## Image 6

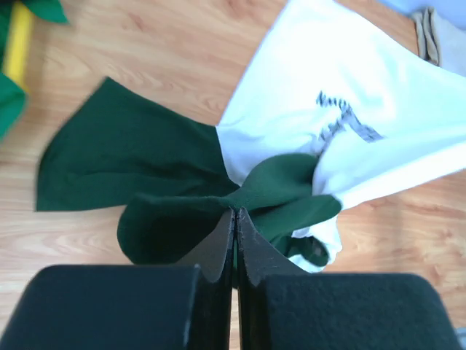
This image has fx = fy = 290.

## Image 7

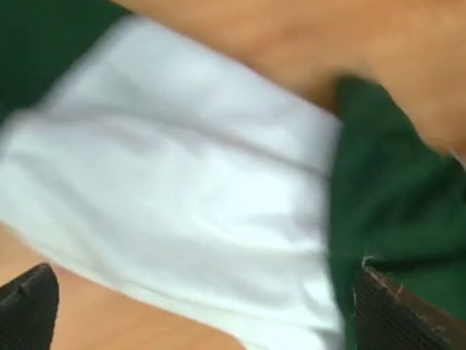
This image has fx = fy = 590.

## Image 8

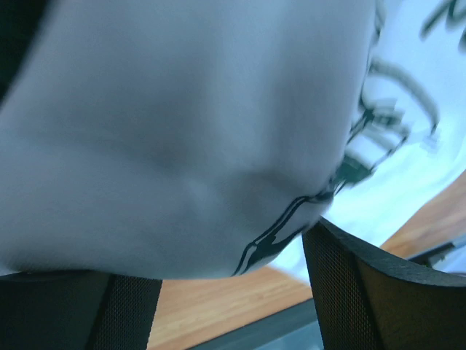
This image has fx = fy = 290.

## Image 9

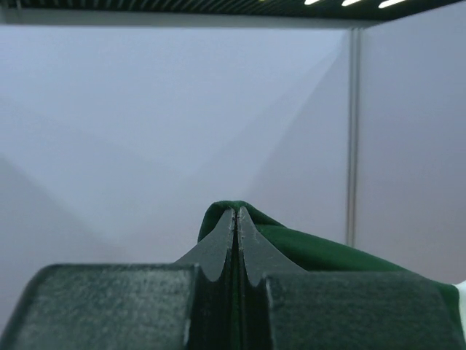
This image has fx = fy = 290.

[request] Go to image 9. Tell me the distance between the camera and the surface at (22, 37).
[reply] ~56.9 cm
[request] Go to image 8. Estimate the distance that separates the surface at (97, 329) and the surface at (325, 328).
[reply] ~8.2 cm
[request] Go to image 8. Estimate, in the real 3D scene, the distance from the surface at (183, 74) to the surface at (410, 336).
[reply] ~9.0 cm
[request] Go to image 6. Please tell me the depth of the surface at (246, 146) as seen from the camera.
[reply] ~42.5 cm
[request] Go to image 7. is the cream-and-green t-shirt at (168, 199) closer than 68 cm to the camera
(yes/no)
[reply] Yes
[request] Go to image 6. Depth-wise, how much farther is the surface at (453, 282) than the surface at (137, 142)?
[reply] ~27.1 cm
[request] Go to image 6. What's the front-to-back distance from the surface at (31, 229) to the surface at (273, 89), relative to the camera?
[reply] ~16.3 cm
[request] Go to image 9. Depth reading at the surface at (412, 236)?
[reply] ~94.3 cm
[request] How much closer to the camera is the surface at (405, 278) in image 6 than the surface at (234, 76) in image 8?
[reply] 6.3 cm
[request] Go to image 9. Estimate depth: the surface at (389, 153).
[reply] ~95.8 cm
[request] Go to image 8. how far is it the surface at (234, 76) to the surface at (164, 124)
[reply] ~2.8 cm
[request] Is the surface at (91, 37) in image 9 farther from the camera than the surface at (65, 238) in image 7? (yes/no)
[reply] Yes
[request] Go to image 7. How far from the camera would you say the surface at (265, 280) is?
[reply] ~35.7 cm
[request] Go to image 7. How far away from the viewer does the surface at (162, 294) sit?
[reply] ~34.3 cm
